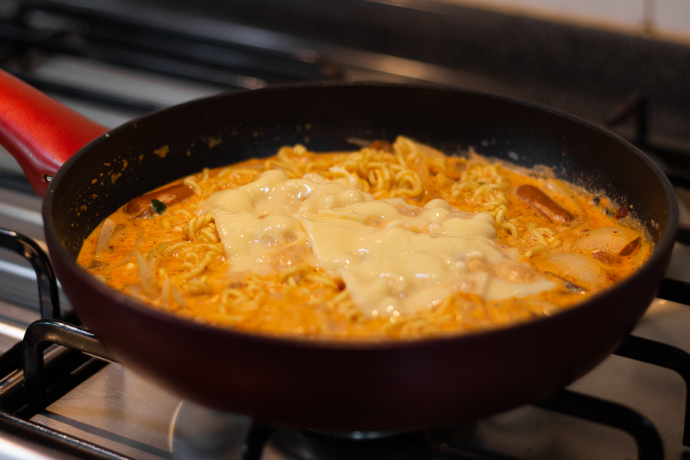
delta depth the onion slice at (x=608, y=241) vs the pan rim at (x=356, y=344) in meters? Number only. 0.138
Camera-to-hot dog slice at (x=159, y=195) range in meters? Number only. 0.505
Estimate how far the onion slice at (x=608, y=241) lies from pixel (x=121, y=231) in the physical scene. (in meters) Number only. 0.243
What's the distance from my viewpoint to pixel (x=433, y=156) in meters? Number only. 0.549
How far is pixel (x=578, y=229) from me, looking through this camera in meters? Number only. 0.487
How far does the hot dog slice at (x=159, y=195) sit from the pan rim at (x=356, y=344) in meters? Number only. 0.218
